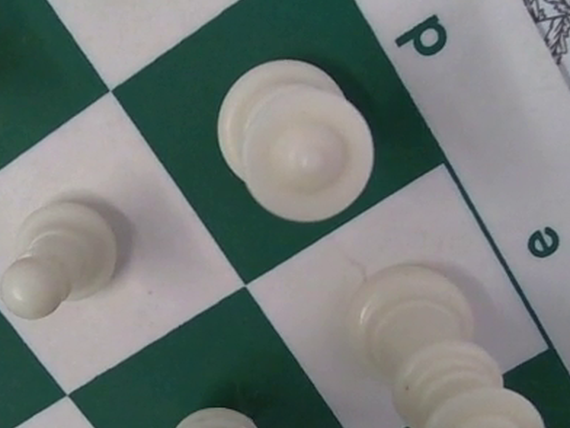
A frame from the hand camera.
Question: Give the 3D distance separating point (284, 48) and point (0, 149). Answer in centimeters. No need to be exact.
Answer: About 5 cm

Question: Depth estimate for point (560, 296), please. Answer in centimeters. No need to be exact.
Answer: About 11 cm

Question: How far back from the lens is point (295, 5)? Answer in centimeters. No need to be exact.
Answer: About 9 cm

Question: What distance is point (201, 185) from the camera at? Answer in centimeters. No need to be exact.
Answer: About 10 cm

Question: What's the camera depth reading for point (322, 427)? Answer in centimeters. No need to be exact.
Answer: About 11 cm

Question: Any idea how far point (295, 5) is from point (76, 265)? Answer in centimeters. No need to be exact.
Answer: About 5 cm

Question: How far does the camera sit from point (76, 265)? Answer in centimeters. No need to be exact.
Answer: About 9 cm

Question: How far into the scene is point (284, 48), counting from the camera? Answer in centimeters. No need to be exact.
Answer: About 9 cm

